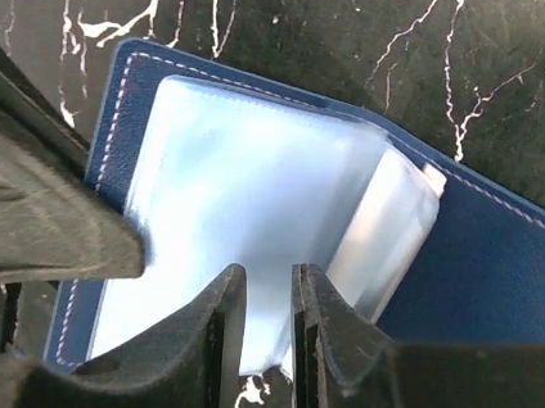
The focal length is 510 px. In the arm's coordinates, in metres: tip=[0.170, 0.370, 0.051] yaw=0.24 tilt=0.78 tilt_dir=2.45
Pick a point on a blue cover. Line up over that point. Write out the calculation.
Blue cover: at (501, 273)
Where the gripper would land: (270, 270)
Gap right in the picture: about 0.061 m
Gap up in the picture: about 0.002 m
Picture right, in the arm's axes = (cos(yaw), sin(yaw)) = (cos(0.24), sin(0.24)) = (0.971, 0.238)
Picture up, in the arm's axes = (-sin(yaw), cos(yaw)) = (-0.238, 0.971)
Move = gap right * picture right + gap up * picture up = 0.061 * (0.971, 0.238) + 0.002 * (-0.238, 0.971) = (0.059, 0.016) m
Goal = tip + move = (0.170, 0.370) + (0.059, 0.016) = (0.229, 0.386) m
Length of the move = sqrt(0.059^2 + 0.016^2) = 0.061 m
Already lined up (within 0.02 m)? 0.061 >= 0.02, so no
